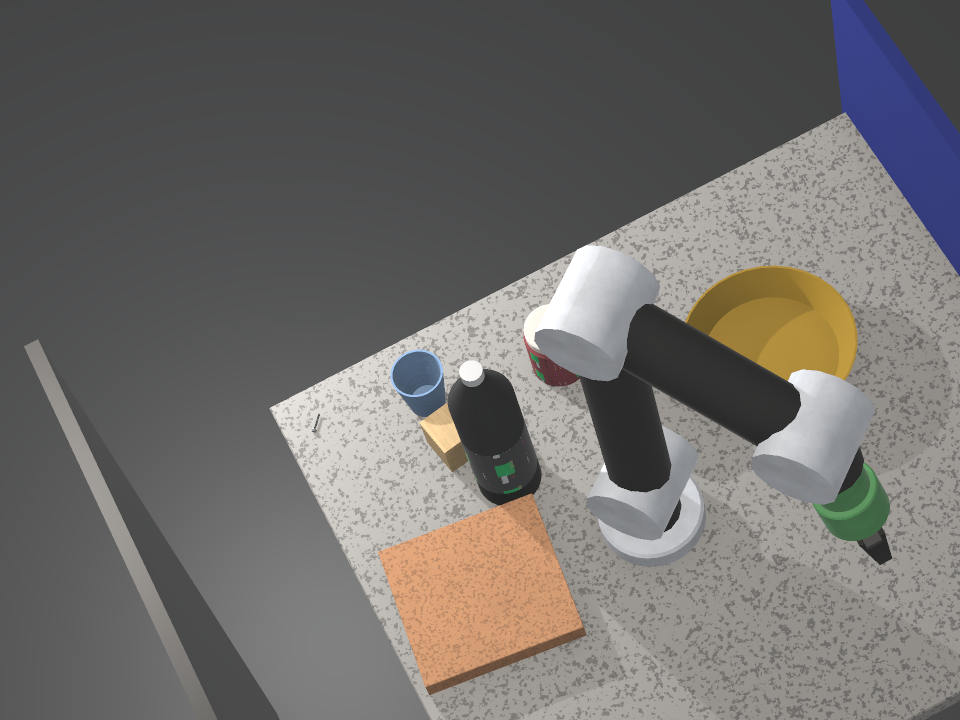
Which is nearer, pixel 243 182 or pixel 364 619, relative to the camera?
pixel 364 619

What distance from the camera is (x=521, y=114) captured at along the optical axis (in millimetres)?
5218

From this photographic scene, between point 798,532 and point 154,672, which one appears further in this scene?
point 154,672

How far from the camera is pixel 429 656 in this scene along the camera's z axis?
3692mm

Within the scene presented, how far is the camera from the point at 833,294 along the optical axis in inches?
150.86

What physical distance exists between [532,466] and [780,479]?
0.56 metres

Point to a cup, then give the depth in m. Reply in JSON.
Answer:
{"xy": [419, 381], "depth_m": 3.905}

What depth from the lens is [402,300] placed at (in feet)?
16.64

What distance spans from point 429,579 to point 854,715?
0.59 metres

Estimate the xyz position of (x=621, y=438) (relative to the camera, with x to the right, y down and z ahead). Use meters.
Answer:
(0.174, 0.097, 3.463)

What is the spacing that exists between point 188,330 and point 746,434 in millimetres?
2043

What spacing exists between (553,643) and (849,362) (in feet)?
1.81

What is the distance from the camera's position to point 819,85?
202.28 inches

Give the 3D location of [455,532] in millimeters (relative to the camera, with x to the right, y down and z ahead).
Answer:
(-33, 231, 3771)

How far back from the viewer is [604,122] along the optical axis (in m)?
5.18

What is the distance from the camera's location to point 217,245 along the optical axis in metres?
5.19

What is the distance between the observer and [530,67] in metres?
5.26

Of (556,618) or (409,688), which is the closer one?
(556,618)
